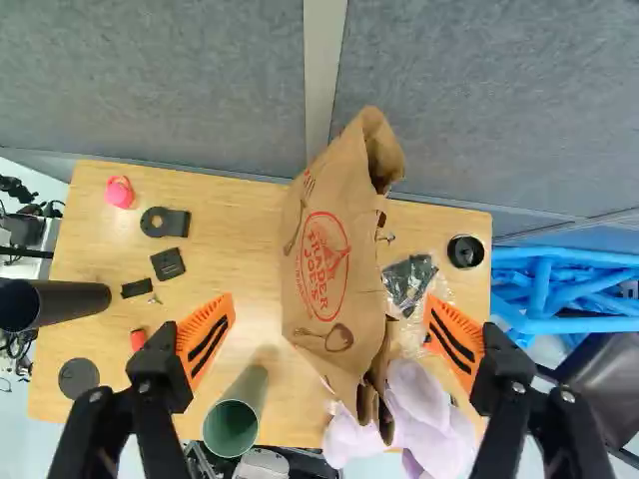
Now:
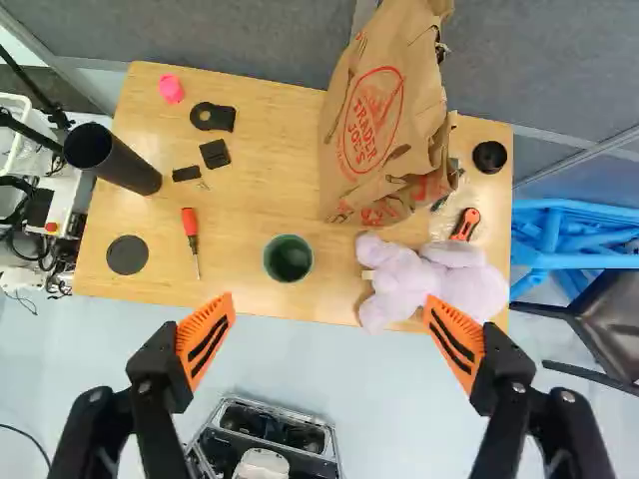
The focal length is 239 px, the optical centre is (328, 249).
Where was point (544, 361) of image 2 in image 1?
hidden
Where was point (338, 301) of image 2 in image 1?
[303, 422]
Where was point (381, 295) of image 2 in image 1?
[341, 444]
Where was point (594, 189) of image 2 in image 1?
[585, 242]
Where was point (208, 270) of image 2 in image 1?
hidden
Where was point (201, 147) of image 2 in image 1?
[152, 258]
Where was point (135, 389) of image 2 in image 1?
on the gripper
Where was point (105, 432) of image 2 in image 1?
on the gripper
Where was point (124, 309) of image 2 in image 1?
hidden
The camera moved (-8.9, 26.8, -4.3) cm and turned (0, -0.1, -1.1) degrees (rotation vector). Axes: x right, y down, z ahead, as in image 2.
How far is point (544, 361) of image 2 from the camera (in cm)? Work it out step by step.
Same point in image 1: hidden, so can't triangulate
Estimated depth ≈ 129.9 cm
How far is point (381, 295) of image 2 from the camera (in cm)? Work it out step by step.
Same point in image 1: (341, 444)
Lens distortion: small
Corrected for the turn = (341, 444) rotated by (0, 0.1, 1.1) degrees = (338, 444)
Disparity in y = 444 - 295 = 149 px
Pixels from centre = 444 - 249 = 195 px
Depth = (focal length × move down - pixels from centre × move ahead) / disparity = (239 × 26.8 - 195 × (-4.3)) / 149 = (6405.2 - (-838.5)) / 149 = 7243.7 / 149 = 48.6 cm
